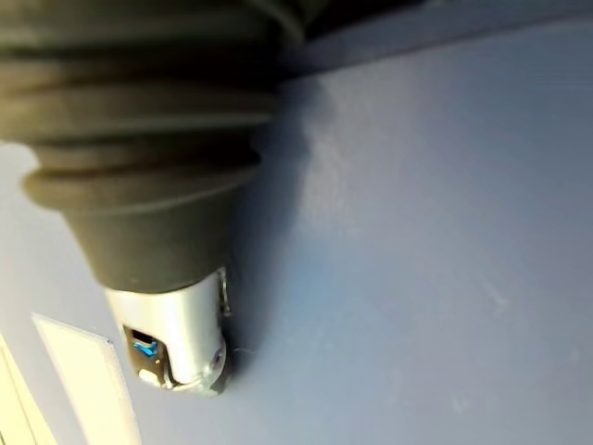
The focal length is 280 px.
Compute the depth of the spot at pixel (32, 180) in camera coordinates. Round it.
7 cm
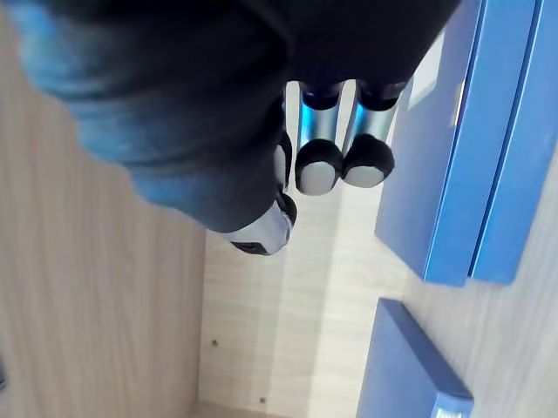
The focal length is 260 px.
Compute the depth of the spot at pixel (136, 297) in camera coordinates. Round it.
29 cm
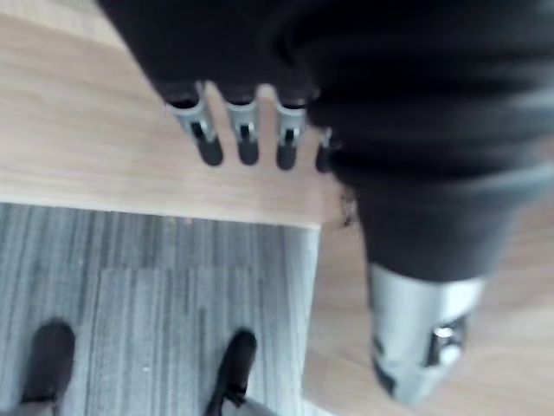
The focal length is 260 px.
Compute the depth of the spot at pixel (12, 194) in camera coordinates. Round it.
44 cm
